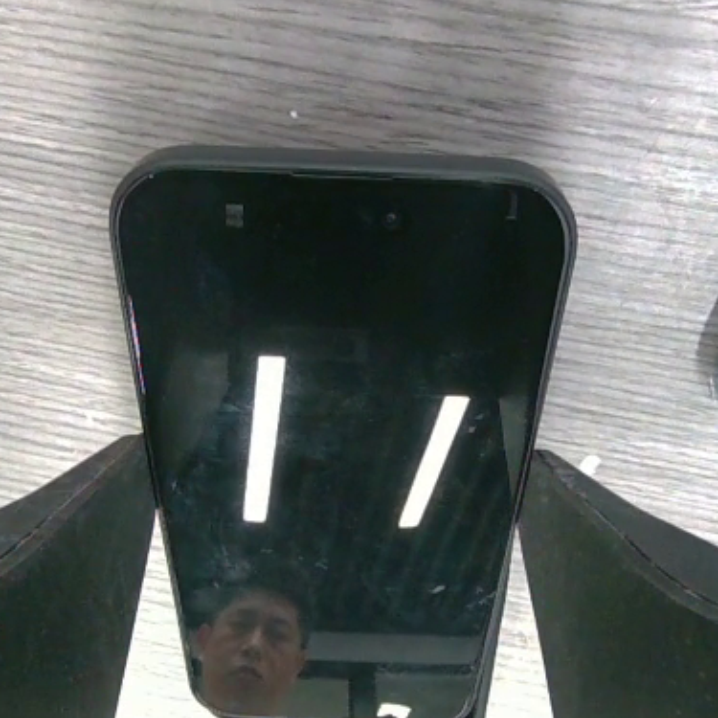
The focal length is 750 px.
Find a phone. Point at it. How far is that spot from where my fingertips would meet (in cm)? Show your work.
Where the fingertips would meet: at (335, 469), depth ~ 14.9 cm
Phone: at (343, 313), depth ~ 12.8 cm
Forward = object depth - fingertip depth = 12.8 - 14.9 = -2.1 cm
Right of the fingertips ~ 0.2 cm
Down from the fingertips ~ -2.9 cm
Distance = sqrt(forward**2 + right**2 + down**2) = sqrt((-2.1)**2 + 0.2**2 + (-2.9)**2) = 3.6 cm
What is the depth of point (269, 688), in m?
0.179
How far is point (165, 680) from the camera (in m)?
0.214
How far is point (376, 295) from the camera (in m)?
0.126
